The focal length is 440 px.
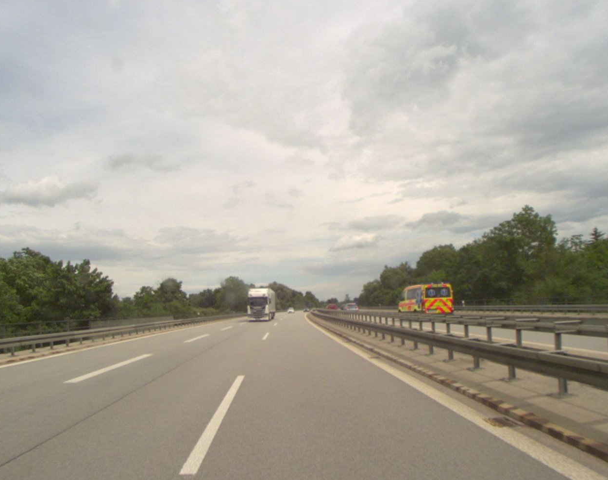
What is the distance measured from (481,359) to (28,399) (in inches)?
335

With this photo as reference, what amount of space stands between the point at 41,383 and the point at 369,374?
777cm

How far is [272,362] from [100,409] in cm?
620

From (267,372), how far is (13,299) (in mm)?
44794

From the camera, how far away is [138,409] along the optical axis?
7.02 metres

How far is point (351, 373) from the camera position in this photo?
10333mm

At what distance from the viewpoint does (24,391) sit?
29.1 ft

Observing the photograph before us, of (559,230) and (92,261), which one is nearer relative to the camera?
(92,261)

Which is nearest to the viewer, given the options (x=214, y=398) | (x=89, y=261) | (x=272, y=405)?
(x=272, y=405)

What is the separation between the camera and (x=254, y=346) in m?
18.2

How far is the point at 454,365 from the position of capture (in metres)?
9.73

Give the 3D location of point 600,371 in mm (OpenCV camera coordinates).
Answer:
(4692, 2098, 6969)

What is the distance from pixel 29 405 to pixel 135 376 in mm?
3279

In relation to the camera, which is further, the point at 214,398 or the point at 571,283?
the point at 571,283

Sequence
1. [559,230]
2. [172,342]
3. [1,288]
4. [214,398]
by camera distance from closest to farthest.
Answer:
1. [214,398]
2. [172,342]
3. [1,288]
4. [559,230]

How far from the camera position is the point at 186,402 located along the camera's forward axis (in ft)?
24.7

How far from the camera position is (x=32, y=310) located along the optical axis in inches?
1719

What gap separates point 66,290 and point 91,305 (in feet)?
11.4

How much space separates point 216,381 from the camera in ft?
32.1

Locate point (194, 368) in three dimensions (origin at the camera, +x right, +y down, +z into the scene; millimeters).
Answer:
(-3153, 3641, 12039)

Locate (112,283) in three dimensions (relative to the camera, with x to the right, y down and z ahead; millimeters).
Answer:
(-20731, 4760, 46704)

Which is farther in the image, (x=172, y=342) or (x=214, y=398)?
(x=172, y=342)

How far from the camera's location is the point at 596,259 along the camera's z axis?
5457cm
